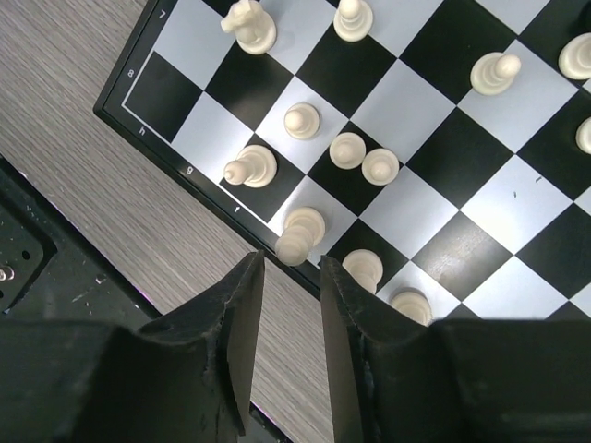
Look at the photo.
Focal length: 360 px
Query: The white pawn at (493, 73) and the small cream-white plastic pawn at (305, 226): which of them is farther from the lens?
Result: The small cream-white plastic pawn is the more distant one.
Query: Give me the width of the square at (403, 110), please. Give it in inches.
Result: Maybe 1.2 in.
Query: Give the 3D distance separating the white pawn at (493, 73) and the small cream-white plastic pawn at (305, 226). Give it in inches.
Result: I get 3.7 in.
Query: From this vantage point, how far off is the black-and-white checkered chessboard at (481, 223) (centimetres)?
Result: 15.7 cm.
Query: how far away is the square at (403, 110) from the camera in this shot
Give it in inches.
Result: 6.0 in from the camera.
